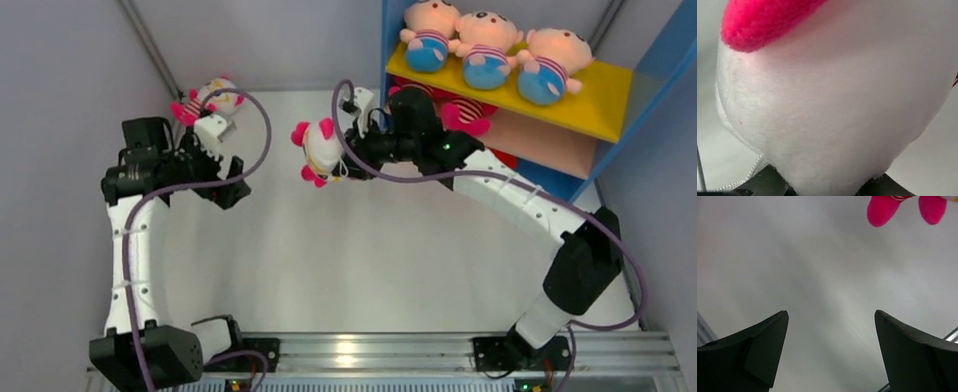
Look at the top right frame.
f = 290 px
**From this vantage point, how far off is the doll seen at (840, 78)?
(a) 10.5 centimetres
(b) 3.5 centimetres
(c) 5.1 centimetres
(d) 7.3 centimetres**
d

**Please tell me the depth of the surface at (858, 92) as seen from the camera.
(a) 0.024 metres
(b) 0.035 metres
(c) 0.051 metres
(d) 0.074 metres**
d

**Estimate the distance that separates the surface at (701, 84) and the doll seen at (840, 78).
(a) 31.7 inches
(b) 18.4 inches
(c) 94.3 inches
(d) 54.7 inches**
b

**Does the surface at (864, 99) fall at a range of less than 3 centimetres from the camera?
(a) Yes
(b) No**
b

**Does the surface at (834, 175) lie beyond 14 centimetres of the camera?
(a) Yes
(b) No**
b

